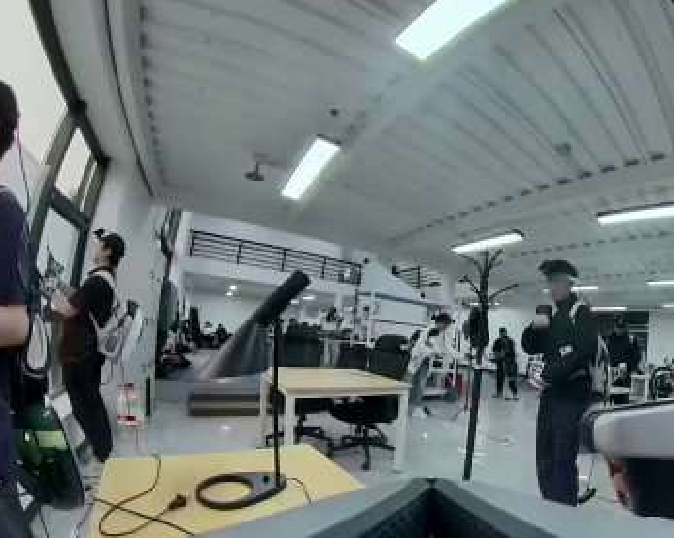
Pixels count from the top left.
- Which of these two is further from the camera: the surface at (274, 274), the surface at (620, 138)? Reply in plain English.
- Of the surface at (274, 274) and the surface at (620, 138), the more remote from the camera is the surface at (274, 274).
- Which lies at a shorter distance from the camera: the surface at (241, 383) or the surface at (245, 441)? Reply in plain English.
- Of the surface at (241, 383) and the surface at (245, 441), the shallower in depth is the surface at (245, 441).
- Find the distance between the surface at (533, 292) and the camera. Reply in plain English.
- From the lens, the surface at (533, 292) is about 4.62 m away.
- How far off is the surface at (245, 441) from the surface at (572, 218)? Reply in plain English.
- As the crow flies, the surface at (572, 218) to the surface at (245, 441) is 4.59 m.
